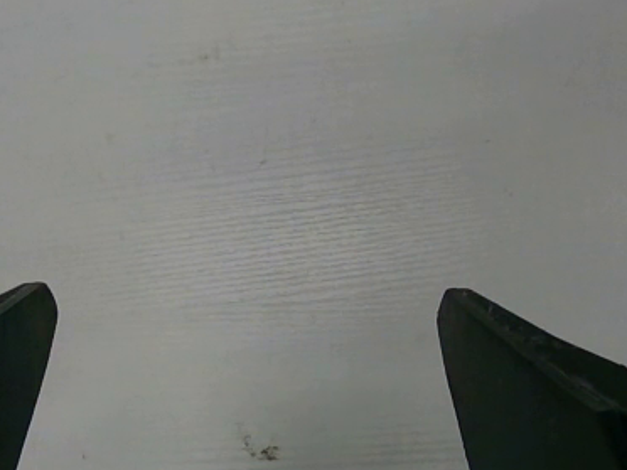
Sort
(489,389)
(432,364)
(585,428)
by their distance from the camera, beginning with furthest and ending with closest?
1. (432,364)
2. (489,389)
3. (585,428)

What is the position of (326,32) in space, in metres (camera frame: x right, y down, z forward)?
(0.006, -0.096, 0.313)

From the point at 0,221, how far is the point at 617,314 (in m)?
0.284

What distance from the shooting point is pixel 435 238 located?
0.297 meters

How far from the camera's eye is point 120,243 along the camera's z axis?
0.304 m

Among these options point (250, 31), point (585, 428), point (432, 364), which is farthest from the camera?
point (250, 31)

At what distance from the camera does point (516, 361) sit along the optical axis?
0.108 metres

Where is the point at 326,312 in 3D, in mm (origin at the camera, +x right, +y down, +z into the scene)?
(5, 34, 295)

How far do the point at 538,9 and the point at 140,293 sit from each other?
0.226 metres

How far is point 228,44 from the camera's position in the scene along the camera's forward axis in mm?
314

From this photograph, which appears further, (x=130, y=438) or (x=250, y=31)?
(x=250, y=31)

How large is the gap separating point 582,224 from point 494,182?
0.041 m

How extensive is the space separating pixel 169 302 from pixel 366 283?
9.0cm

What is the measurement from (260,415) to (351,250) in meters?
0.084

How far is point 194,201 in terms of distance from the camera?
0.305 m

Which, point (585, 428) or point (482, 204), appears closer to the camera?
point (585, 428)

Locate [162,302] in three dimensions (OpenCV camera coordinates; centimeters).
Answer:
(-6.9, 3.1, 29.9)

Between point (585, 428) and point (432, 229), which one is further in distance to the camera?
point (432, 229)

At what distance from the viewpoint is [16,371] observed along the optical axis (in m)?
0.127

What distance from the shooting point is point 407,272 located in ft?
0.971

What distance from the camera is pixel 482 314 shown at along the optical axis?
0.414ft

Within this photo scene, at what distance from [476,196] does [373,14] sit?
9.9cm

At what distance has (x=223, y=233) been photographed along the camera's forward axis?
0.302 metres
